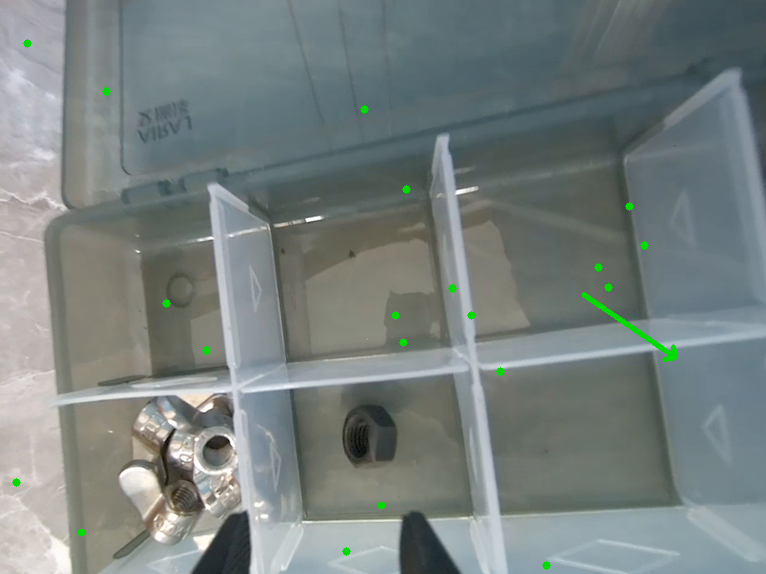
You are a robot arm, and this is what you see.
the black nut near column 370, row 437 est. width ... 2.4 cm
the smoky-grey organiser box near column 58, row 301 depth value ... 15.5 cm
